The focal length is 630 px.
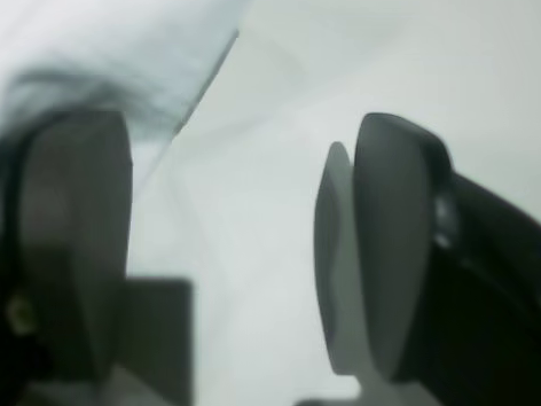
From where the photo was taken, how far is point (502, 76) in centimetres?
15.5

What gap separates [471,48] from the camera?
15.6 cm

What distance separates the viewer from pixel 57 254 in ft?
0.27

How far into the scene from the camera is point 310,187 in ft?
0.49

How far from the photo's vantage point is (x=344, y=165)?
0.492 ft

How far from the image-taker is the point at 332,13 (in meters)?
0.15
